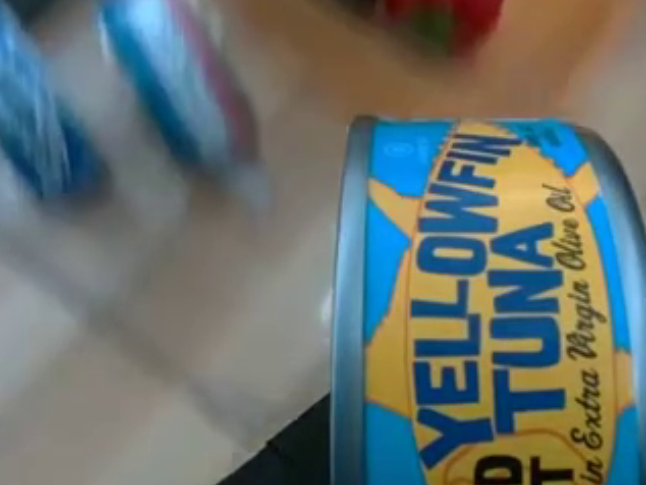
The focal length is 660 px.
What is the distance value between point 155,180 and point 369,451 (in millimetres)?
303

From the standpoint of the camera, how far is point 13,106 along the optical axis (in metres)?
0.268

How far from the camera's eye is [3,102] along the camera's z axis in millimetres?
268

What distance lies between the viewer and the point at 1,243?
33.6cm

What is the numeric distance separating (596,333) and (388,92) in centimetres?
31.4

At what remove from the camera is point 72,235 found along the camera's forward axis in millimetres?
338

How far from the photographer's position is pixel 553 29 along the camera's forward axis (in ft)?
1.252

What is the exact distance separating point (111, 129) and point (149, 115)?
0.071 meters

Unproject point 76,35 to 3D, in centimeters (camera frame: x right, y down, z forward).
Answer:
(-12.7, -10.8, 37.1)

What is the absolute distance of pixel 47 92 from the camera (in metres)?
0.272

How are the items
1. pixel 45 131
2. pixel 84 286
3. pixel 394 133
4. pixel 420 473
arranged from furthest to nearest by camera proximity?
1. pixel 84 286
2. pixel 45 131
3. pixel 394 133
4. pixel 420 473

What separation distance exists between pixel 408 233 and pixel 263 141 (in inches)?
11.51

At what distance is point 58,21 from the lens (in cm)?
37.3

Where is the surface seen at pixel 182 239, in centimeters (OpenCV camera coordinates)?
(-6.8, -0.1, 33.9)

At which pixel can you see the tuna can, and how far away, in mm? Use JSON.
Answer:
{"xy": [498, 375], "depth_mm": 62}

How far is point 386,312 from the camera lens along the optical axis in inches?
2.59

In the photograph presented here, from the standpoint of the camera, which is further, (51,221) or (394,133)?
(51,221)

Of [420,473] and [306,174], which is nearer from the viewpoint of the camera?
[420,473]
